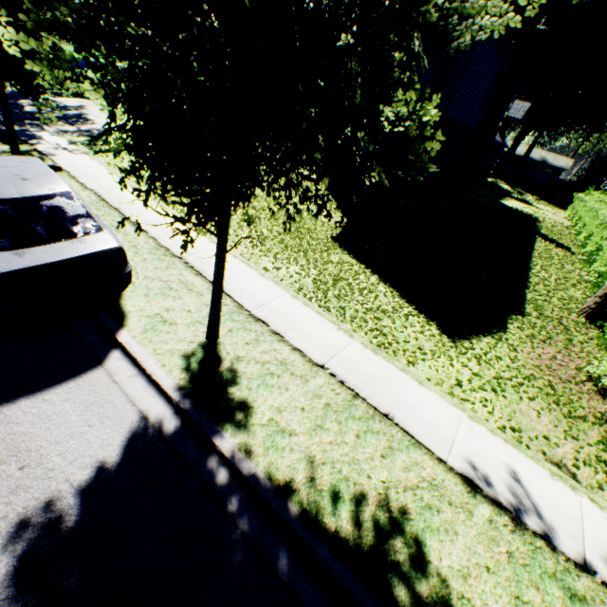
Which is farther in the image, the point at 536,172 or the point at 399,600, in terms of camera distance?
the point at 536,172

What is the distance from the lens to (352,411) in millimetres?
4578

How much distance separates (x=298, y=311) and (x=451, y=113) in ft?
43.9

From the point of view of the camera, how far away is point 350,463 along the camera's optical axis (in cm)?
391

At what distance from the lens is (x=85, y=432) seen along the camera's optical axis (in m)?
3.49

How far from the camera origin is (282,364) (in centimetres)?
496

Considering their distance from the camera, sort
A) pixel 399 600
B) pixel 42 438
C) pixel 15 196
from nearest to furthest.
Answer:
pixel 399 600
pixel 42 438
pixel 15 196

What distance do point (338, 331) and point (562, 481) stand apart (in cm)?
413

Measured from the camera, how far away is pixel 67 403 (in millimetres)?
3697

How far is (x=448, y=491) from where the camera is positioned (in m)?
3.94

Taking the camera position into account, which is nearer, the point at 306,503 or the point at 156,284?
the point at 306,503

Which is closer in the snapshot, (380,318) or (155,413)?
(155,413)

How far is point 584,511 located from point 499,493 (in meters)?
1.32

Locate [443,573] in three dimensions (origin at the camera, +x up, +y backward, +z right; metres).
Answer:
(-2.84, -3.19, 1.47)

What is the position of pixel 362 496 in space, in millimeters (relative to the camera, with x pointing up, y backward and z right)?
(-2297, -3611, 705)

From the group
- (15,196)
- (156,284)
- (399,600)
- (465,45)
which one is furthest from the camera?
(156,284)

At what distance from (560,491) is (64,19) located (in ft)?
25.8

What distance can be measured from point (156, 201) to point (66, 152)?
4325 millimetres

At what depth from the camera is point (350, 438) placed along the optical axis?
4191 mm

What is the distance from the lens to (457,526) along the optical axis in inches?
142

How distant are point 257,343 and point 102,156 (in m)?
10.3

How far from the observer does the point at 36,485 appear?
299cm

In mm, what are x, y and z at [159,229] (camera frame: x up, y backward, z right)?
(1848, -7535, -3567)
